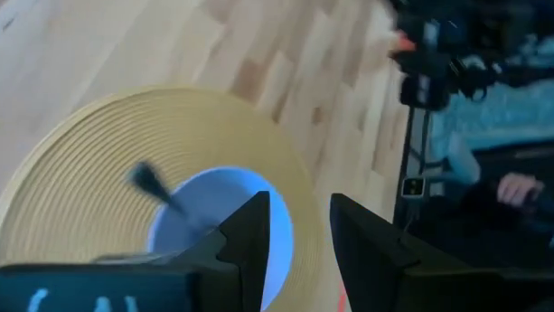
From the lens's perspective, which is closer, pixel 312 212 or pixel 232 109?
pixel 232 109

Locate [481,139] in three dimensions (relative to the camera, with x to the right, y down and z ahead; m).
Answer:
(1.962, -0.157, 2.772)

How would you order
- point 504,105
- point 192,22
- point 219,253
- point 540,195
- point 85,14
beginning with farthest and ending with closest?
point 504,105 > point 540,195 > point 192,22 > point 85,14 > point 219,253

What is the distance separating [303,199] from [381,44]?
1.425ft

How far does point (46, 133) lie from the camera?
275 mm

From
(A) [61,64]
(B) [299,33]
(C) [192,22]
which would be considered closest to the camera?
(A) [61,64]

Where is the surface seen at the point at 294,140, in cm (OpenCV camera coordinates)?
(2.7, -2.4, 45.9)

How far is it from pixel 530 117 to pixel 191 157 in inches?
124.67

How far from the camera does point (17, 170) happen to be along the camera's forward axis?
0.26 meters

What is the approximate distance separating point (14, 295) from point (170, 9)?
40.5 centimetres

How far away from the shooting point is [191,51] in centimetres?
37.8

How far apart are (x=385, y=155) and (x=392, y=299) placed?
0.58m

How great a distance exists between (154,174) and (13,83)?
16.7cm

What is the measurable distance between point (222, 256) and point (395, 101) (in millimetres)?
678

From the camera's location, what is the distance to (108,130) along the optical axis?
30.6 centimetres

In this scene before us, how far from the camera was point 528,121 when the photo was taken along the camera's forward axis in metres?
2.50

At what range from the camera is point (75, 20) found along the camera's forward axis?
1.000ft

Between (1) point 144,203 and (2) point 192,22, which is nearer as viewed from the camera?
(1) point 144,203

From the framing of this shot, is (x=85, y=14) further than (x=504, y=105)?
No

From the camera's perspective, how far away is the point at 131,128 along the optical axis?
0.32 meters

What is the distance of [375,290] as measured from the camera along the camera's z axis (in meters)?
0.07

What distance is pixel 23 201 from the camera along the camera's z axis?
257 mm

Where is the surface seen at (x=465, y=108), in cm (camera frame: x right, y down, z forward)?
(194.0, -48.3, 296.9)
